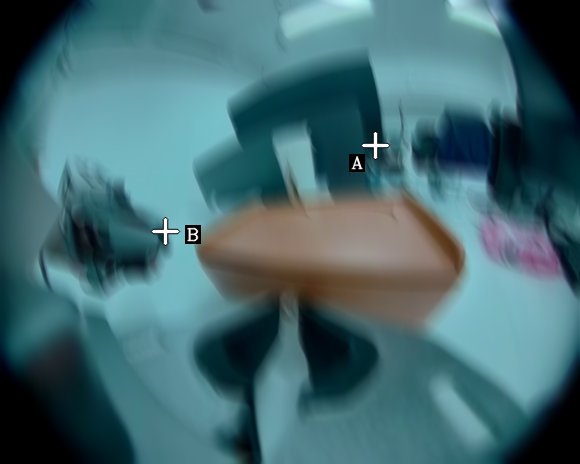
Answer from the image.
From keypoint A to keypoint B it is 615 millimetres.
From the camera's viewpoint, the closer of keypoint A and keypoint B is keypoint B.
